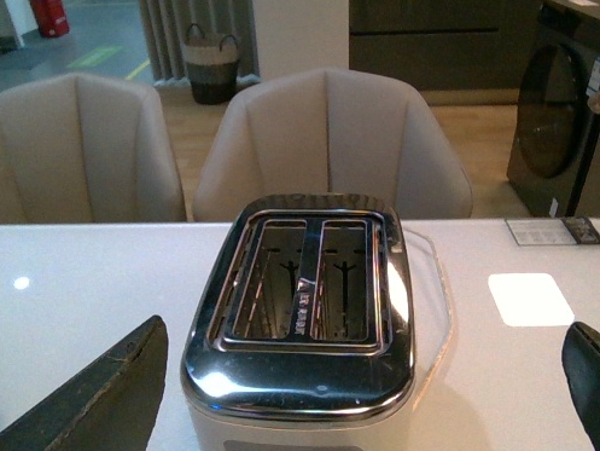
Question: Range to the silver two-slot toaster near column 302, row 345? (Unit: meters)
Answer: Close to 0.307 m.

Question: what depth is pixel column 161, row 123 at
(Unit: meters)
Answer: Maybe 0.934 m.

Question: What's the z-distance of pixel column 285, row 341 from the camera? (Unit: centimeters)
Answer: It's about 31.6 cm away.

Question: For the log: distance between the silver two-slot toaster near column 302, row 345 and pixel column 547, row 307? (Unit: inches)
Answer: approx 16.9 in

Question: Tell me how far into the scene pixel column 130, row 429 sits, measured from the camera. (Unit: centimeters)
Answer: Roughly 8.5 cm.

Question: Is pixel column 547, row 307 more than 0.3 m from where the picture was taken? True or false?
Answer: True.

